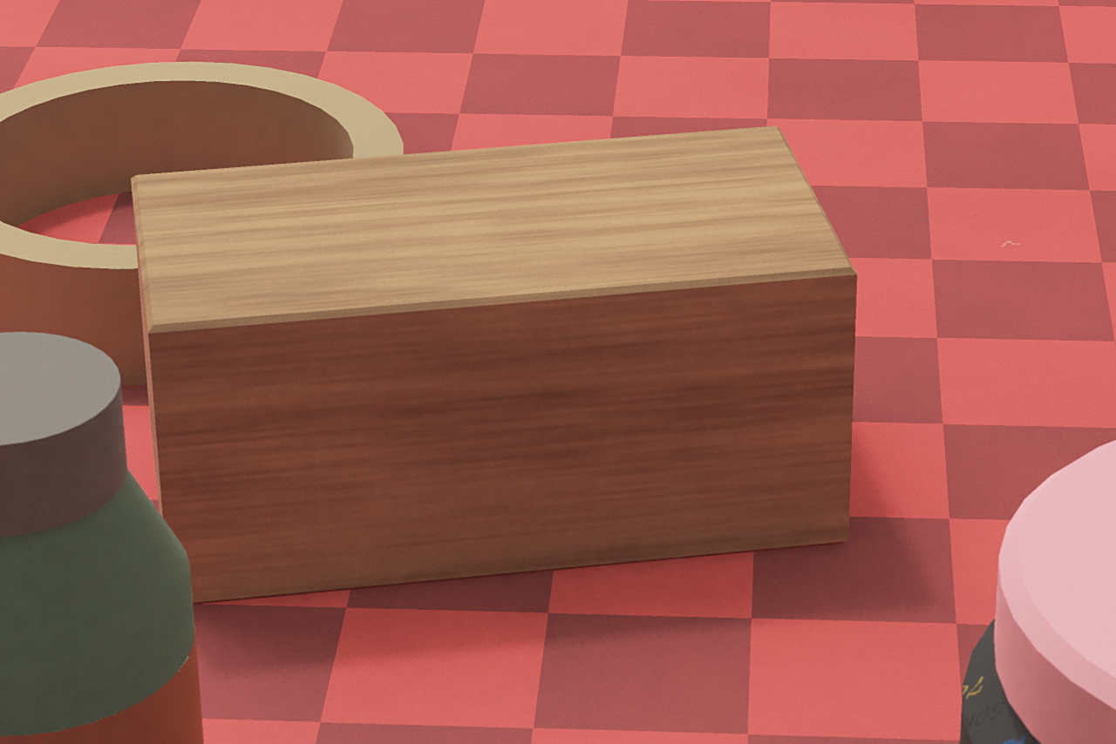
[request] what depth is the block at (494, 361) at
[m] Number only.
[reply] 0.541
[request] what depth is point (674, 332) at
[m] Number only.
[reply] 0.543
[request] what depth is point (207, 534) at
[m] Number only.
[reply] 0.547
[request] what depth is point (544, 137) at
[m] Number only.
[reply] 0.716
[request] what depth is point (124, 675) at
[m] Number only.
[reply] 0.426
